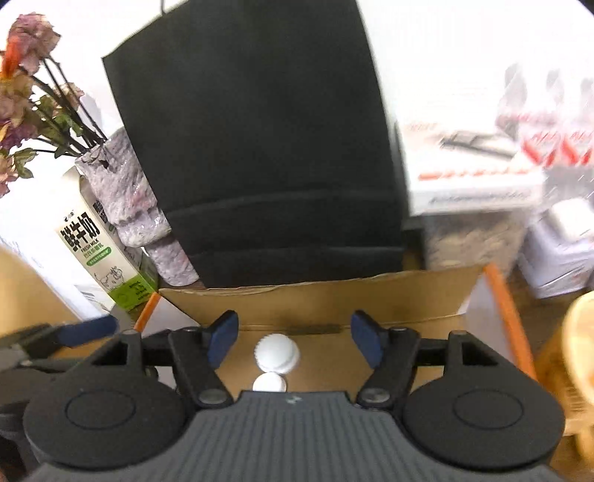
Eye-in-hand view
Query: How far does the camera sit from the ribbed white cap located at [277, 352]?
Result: 24.0 cm
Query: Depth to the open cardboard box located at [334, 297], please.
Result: 22.9 cm
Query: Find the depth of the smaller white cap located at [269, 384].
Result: 22.2 cm
